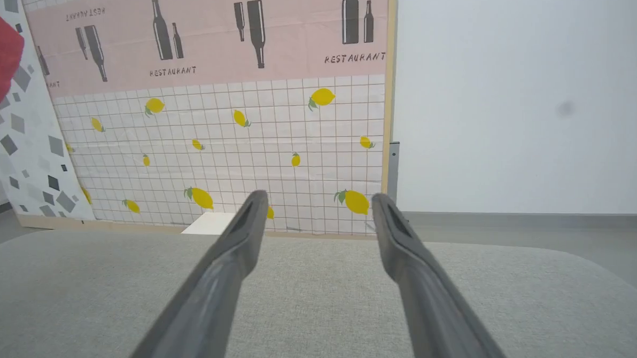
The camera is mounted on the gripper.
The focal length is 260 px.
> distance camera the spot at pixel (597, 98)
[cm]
I'd estimate 84.8 centimetres.
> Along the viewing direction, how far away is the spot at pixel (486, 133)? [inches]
Roughly 37.1 inches.
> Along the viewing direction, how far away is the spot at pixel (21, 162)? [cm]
Approximately 107.7 centimetres.
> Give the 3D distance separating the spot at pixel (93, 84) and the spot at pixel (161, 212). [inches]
Just about 21.0 inches.
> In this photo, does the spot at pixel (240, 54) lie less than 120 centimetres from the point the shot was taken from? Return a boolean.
True
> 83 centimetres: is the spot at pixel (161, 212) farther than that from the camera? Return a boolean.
True
